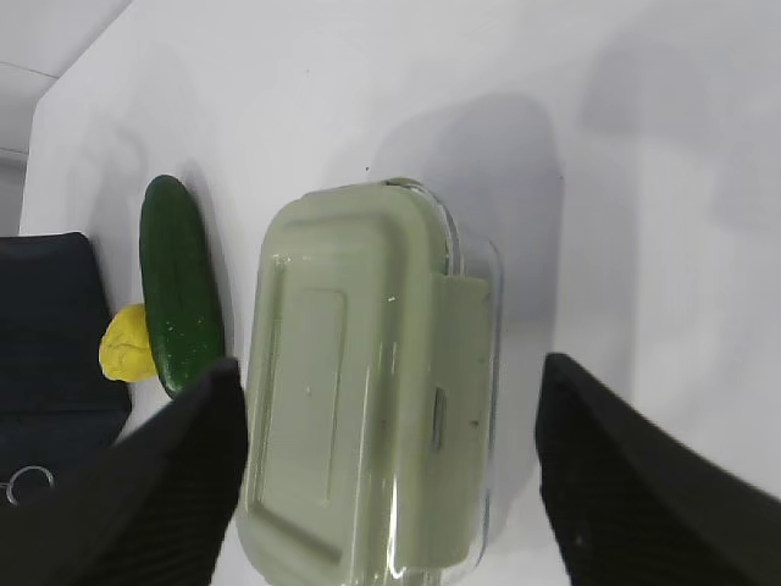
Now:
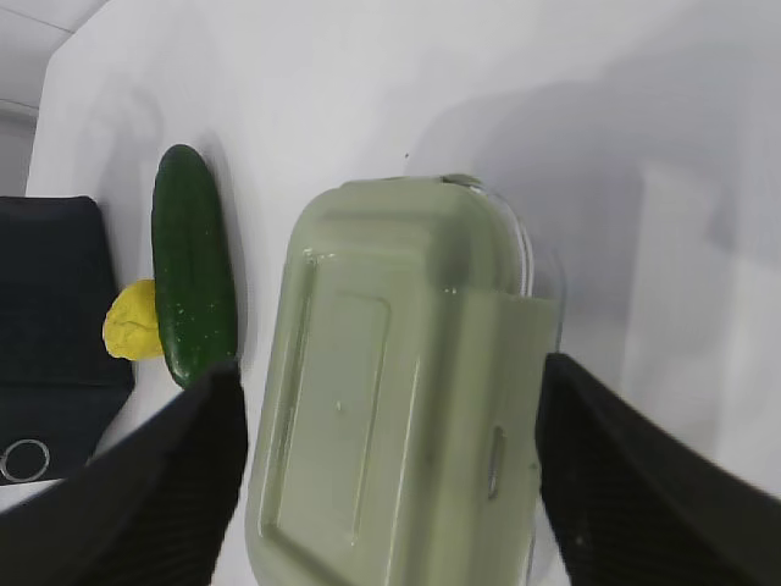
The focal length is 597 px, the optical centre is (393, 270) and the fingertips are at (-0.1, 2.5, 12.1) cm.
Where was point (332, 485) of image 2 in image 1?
[306, 459]
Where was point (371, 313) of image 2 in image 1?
[331, 304]
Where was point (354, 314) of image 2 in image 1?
[317, 307]
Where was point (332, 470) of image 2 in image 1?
[305, 446]
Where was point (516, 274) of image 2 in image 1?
[448, 257]
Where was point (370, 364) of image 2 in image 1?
[332, 349]
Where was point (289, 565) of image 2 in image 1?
[273, 533]
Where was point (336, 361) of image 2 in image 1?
[304, 351]
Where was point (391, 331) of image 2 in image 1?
[347, 317]
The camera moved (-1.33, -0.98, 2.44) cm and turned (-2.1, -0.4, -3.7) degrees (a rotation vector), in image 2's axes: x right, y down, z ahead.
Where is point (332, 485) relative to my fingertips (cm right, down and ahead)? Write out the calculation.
Match in image 1: (306, 459)
Lens distortion: small
With the camera's turn undone = (306, 459) rotated by (2.1, 0.4, 3.7) degrees = (300, 429)
Disparity in y = 429 - 485 = -56 px
Pixels from centre = 429 - 270 = 159 px
Depth = (focal length × move down - pixels from centre × move ahead) / disparity = (597 × (-0.98) - 159 × 2.44) / (-56) = (-585.06 - 387.96) / (-56) = -973.02 / (-56) = 17.4 cm
Right of the camera = (x - centre x) × depth / focal length = (332 - 393) × 17.4 / 597 = -1.8 cm
Down from the camera = (y - centre y) × depth / focal length = (485 - 270) × 17.4 / 597 = 6.3 cm
Offset = (right, down, depth) - fingertips = (-1.8, 6.3, 17.4) - (-0.1, 2.5, 12.1) = (-1.7, 3.8, 5.3) cm
Between the fingers? no
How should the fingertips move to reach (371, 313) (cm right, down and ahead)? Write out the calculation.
Match in image 1: (331, 304)
Lens distortion: small
With the camera's turn undone = (331, 304) rotated by (2.1, 0.4, 3.7) degrees = (334, 278)
Disparity in x = 334 - 371 = -37 px
Pixels from centre = 334 - 393 = -59 px
Depth = (focal length × move right - pixels from centre × move ahead) / disparity = (597 × (-1.33) - (-59) × 2.44) / (-37) = (-794.01 - (-143.96)) / (-37) = -650.05 / (-37) = 17.6 cm
Right of the camera = (x - centre x) × depth / focal length = (371 - 393) × 17.6 / 597 = -0.6 cm
Down from the camera = (y - centre y) × depth / focal length = (313 - 270) × 17.6 / 597 = 1.3 cm
Offset = (right, down, depth) - fingertips = (-0.6, 1.3, 17.6) - (-0.1, 2.5, 12.1) = (-0.5, -1.2, 5.5) cm
Between the fingers? no
